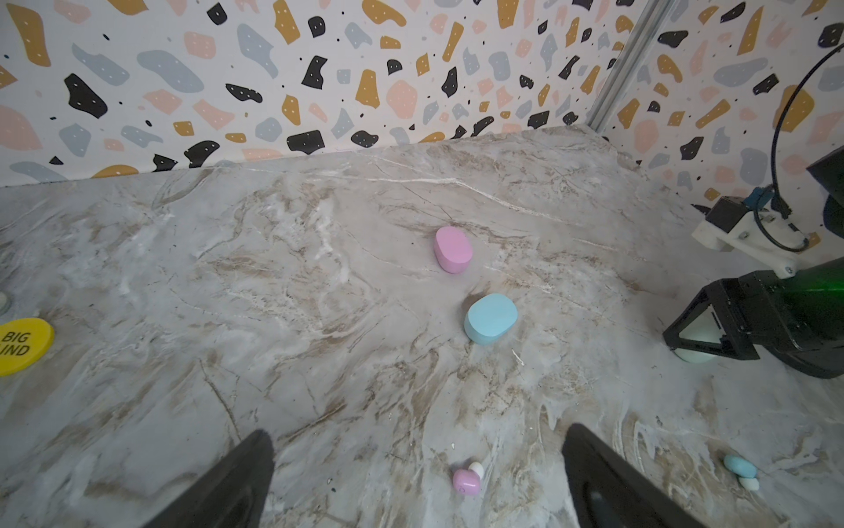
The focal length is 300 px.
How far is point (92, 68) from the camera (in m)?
0.334
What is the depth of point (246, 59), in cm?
38.6
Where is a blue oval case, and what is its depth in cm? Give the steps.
Location: (493, 314)
Edges: (468, 335), (510, 300)
Size in the image = sqrt((510 - 468)^2 + (335 - 300)^2) = 55 px
Real size: about 6.1 cm
Depth = focal length * real size / size in the image = 300 * 6.1 / 55 = 33.3 cm
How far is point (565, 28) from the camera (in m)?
0.533
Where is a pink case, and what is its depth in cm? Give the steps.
Location: (452, 248)
Edges: (444, 227), (461, 271)
Size in the image = sqrt((461 - 444)^2 + (271 - 227)^2) = 47 px
Real size: about 6.0 cm
Depth = focal length * real size / size in the image = 300 * 6.0 / 47 = 38.3 cm
